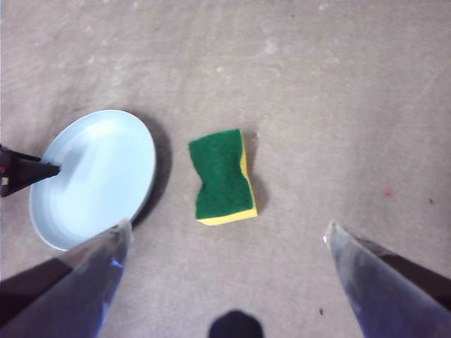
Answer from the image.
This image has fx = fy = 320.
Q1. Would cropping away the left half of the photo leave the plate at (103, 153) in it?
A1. No

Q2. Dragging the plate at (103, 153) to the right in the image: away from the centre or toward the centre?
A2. Toward the centre

